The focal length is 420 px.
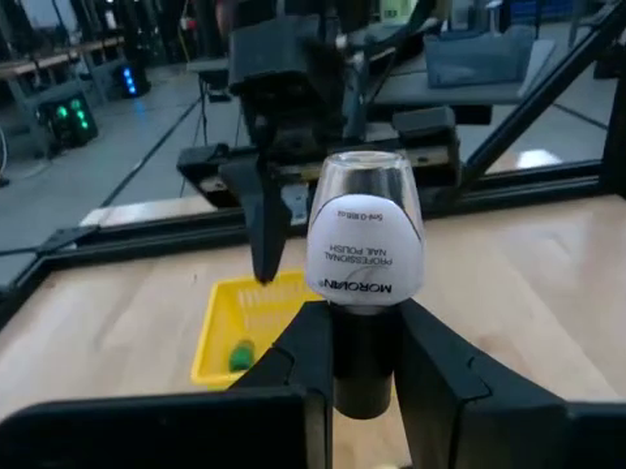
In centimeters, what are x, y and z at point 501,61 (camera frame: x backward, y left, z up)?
(-79.3, -36.0, 33.0)

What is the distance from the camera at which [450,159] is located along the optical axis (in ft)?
0.790

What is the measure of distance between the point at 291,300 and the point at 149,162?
3.555 meters

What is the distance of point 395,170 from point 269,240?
16.8 cm

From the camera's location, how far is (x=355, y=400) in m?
0.093

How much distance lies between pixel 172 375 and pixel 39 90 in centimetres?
488.3

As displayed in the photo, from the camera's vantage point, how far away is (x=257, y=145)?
268 millimetres

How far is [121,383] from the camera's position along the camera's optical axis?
0.353m

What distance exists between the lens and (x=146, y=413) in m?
0.036

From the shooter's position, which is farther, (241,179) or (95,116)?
(95,116)

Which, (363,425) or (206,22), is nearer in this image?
(363,425)

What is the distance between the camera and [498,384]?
6.1 centimetres

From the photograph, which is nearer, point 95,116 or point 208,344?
point 208,344

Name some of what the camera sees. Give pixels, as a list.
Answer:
- clear nail polish bottle (364, 248)

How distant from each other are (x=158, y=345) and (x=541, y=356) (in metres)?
0.324

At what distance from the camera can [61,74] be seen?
4.679 m

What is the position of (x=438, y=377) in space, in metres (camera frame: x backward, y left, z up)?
(-0.066, -0.020, -0.022)

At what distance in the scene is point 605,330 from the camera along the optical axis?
0.329m
